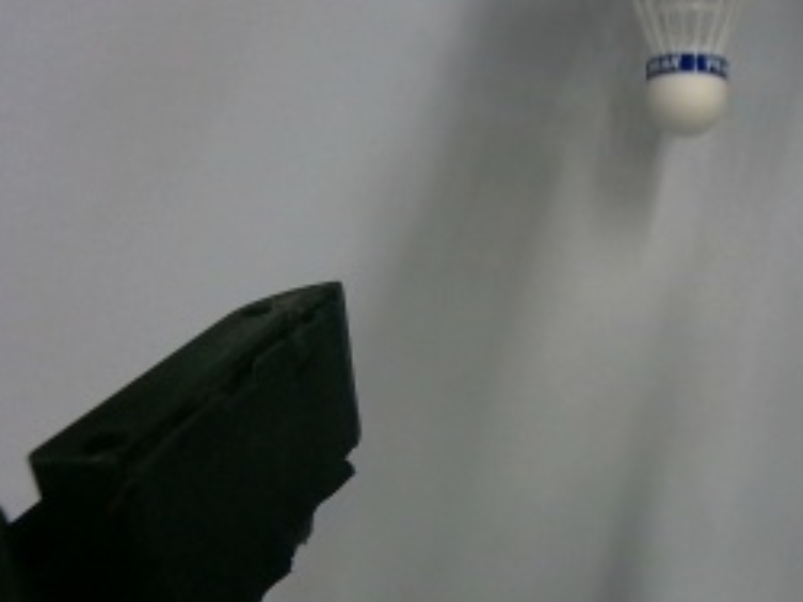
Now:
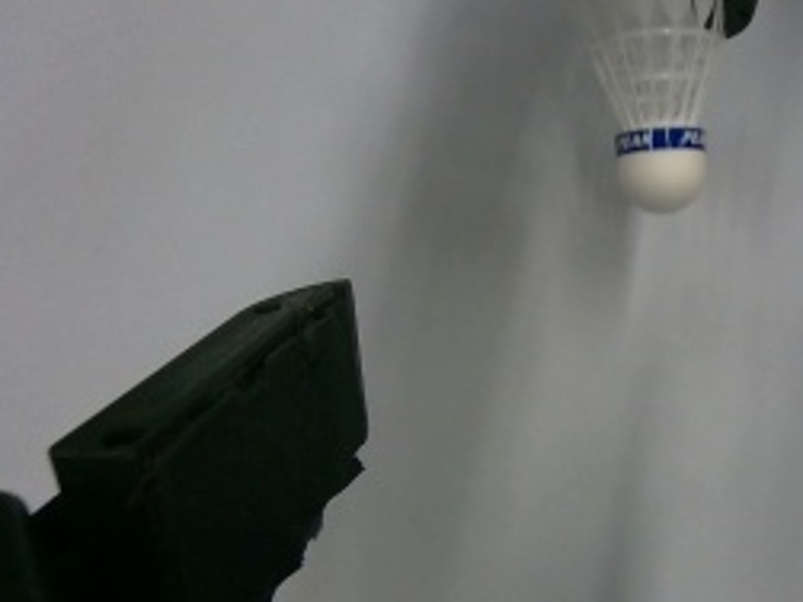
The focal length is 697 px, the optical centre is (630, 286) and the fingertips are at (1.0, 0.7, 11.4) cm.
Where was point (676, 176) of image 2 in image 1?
[700, 99]
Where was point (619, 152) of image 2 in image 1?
[648, 76]
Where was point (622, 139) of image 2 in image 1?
[652, 64]
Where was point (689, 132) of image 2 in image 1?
[713, 60]
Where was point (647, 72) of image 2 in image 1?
[679, 1]
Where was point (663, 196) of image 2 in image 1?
[688, 118]
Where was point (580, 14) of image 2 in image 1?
out of view
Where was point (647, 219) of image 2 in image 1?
[672, 144]
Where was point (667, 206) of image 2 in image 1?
[691, 128]
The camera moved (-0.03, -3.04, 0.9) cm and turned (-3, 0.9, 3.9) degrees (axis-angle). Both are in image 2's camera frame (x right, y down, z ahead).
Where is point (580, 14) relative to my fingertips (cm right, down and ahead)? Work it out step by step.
Match in image 1: out of view, so can't triangulate
Depth by eye ~ 18.9 cm
Right of the camera = (x - centre x) * depth / focal length = (580 - 630) * 18.9 / 697 = -1.4 cm
Down from the camera = (y - centre y) * depth / focal length = (14 - 286) * 18.9 / 697 = -7.4 cm
From the fingertips = (right, down, depth) - fingertips = (-1.4, -7.4, 18.9) - (1.0, 0.7, 11.4) = (-2.4, -8.1, 7.5) cm
If I closed now, would that point be between the fingertips? no
